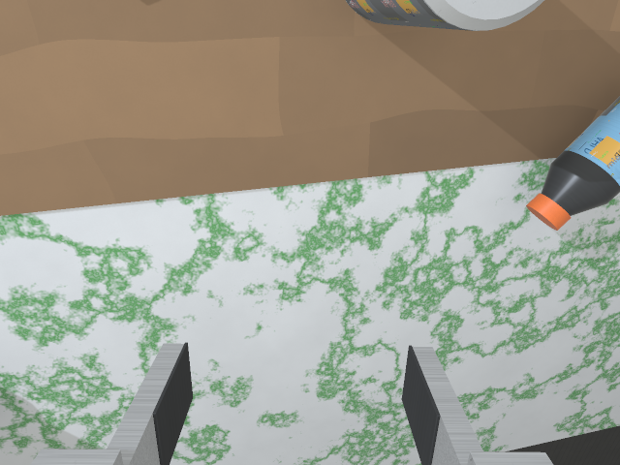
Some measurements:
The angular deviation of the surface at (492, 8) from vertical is 90°.
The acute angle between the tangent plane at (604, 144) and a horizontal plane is 64°.
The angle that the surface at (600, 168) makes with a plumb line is 48°.
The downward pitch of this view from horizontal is 59°.
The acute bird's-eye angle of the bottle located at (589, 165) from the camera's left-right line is 49°.
